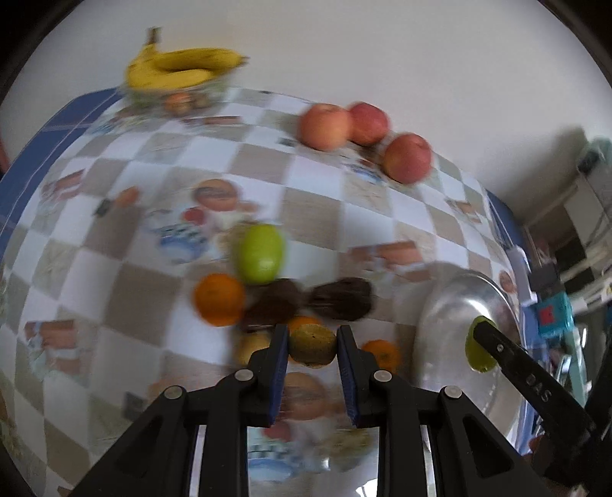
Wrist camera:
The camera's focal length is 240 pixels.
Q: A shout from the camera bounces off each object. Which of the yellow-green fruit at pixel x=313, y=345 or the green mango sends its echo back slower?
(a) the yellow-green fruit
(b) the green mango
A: b
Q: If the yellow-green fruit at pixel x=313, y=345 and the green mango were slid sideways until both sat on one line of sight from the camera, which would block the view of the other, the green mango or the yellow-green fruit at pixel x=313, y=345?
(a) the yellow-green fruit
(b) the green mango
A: a
